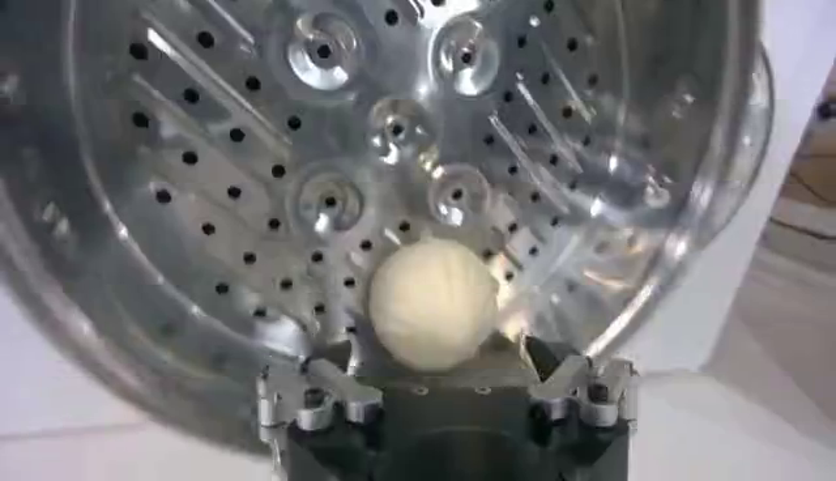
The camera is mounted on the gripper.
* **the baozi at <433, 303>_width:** 7.0 cm
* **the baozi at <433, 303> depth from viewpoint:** 21.7 cm
